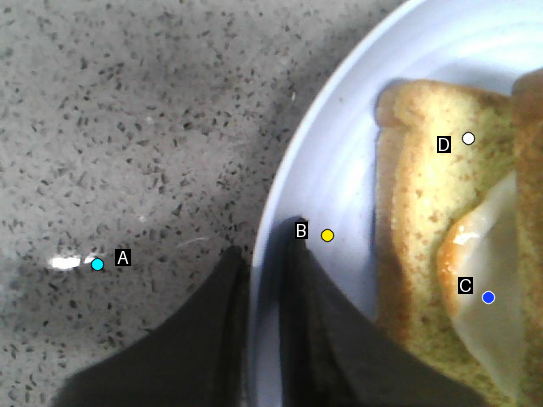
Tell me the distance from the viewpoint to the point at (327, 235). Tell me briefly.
Depth: 5.4 inches.
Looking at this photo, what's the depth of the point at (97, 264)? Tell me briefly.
Estimated at 5.1 inches.
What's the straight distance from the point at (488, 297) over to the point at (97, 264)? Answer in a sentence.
It's about 4.5 inches.
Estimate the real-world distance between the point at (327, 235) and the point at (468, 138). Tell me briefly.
roughly 2.0 inches
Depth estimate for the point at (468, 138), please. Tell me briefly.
Somewhere near 4.7 inches.
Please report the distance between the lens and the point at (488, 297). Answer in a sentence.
The depth is 4.5 inches.
